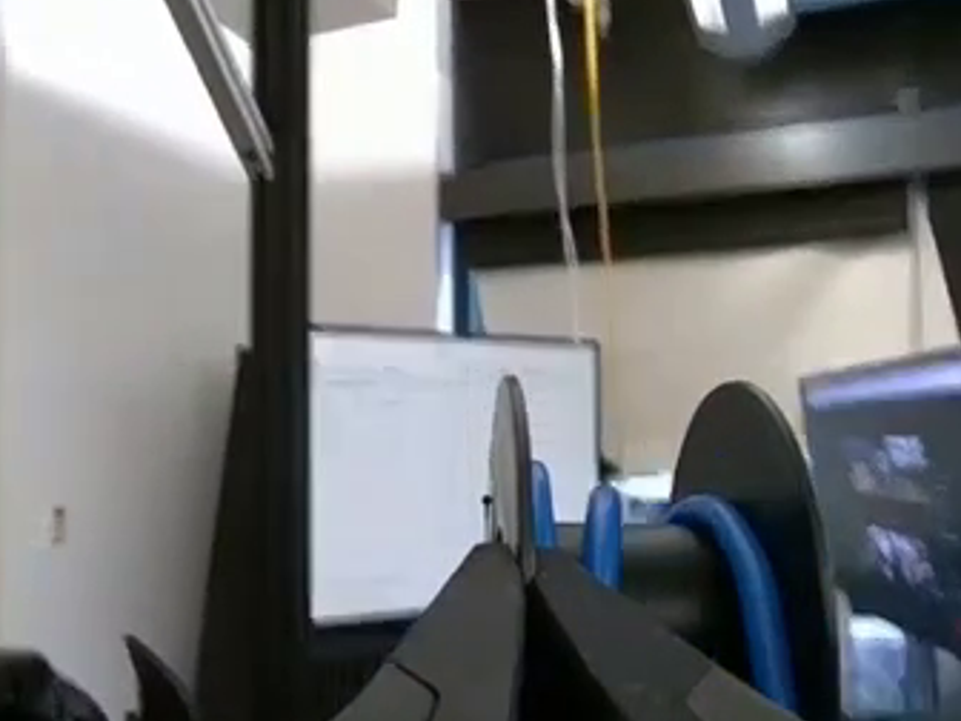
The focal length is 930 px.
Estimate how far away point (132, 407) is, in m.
3.060
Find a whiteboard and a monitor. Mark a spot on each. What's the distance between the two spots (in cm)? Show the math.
Whiteboard: pixel (401, 384), depth ≈ 307.0 cm
Monitor: pixel (905, 424), depth ≈ 102.2 cm
Difference in the image plane ≈ 64.4 cm
Depth difference = 307.0 - 102.2 = 204.8 cm
Distance = sqrt(difference in the image plane^2 + depth difference^2) = sqrt(64.4^2 + 204.8^2) = 214.7 cm
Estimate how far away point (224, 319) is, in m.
3.376
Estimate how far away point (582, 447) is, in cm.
339.0
